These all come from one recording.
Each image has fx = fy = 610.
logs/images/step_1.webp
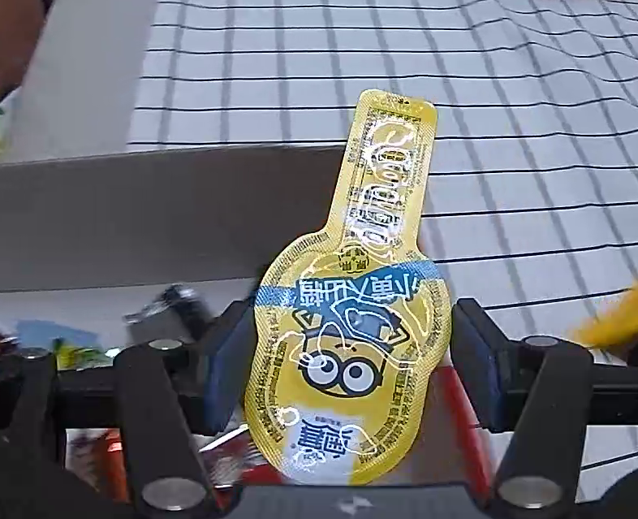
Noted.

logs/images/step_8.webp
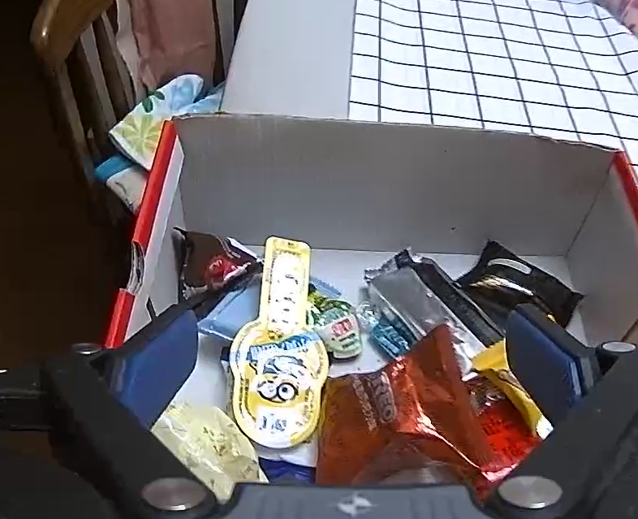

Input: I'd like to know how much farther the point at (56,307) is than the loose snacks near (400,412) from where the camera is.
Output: 0.932 m
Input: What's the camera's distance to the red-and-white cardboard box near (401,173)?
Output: 0.363 m
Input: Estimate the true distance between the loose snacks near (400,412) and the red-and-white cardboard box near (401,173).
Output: 0.152 m
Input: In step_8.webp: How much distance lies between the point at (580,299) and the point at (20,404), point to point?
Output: 0.364 m
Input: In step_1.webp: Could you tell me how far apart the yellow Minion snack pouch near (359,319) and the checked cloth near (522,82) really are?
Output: 0.427 m
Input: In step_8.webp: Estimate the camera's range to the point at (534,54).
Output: 0.596 m
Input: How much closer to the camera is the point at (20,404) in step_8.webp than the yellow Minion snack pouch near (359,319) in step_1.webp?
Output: 0.058 m
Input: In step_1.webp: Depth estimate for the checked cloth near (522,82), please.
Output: 0.505 m
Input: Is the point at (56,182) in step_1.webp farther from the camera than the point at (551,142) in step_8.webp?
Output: no
